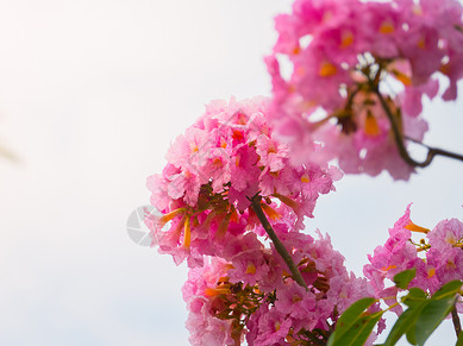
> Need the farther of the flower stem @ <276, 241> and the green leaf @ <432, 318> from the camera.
The flower stem.
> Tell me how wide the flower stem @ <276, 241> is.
10mm.
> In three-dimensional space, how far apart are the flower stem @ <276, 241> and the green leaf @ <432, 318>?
286mm.
